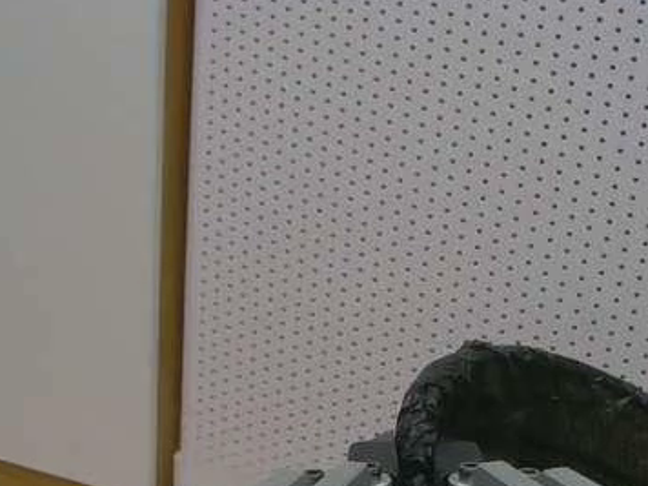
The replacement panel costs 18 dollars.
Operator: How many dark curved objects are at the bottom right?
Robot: One
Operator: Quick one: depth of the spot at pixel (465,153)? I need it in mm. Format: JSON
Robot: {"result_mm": 696}
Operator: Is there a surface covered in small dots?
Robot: Yes
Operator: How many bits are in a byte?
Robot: Eight
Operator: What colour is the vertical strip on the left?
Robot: Brown
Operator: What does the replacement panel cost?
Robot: 18 dollars
